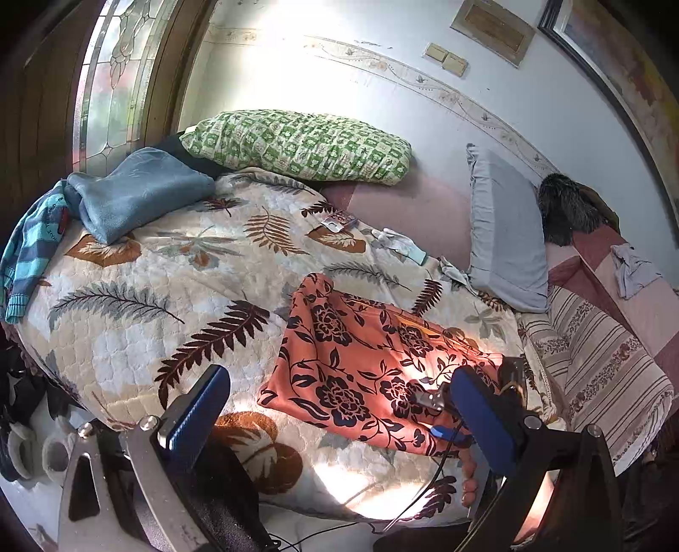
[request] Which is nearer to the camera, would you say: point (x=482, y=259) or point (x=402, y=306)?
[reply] Point (x=402, y=306)
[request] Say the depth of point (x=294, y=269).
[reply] 505 mm
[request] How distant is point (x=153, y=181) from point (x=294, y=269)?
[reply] 385 mm
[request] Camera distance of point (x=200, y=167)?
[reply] 568 mm
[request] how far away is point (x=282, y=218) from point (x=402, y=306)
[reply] 361 mm
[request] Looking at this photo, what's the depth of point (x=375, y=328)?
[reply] 449 mm
